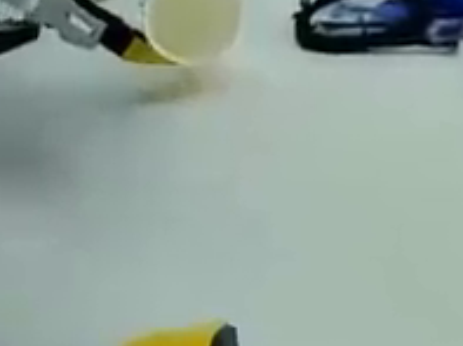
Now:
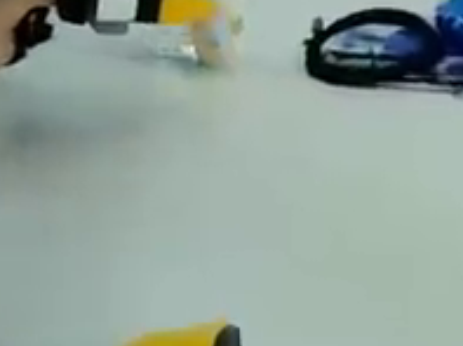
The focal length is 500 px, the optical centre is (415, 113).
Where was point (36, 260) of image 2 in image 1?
[31, 244]
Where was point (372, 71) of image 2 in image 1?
[363, 39]
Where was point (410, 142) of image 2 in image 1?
[404, 103]
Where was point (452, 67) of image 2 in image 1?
[443, 29]
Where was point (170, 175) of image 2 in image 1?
[164, 151]
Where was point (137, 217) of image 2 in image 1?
[132, 194]
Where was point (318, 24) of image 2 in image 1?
out of view
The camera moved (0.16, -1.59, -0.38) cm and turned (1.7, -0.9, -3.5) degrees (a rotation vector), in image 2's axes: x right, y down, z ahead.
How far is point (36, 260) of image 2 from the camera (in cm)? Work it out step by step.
In image 1: (31, 244)
Lens distortion: too large to triangulate
Depth ≈ 19.4 cm
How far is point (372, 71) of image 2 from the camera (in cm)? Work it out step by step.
In image 1: (363, 39)
Lens distortion: small
Corrected for the turn = (363, 39) rotated by (-1.7, 0.9, 3.5) degrees = (375, 51)
Shift in y = 51 - 71 = -20 px
Pixels from centre = 51 - 113 = -62 px
Depth = (focal length * move down - pixels from centre * move ahead) / shift = (500 * (-1.59) - (-62) * (-0.38)) / (-20) = (-795 - 23.56) / (-20) = -818.56 / (-20) = 40.9 cm
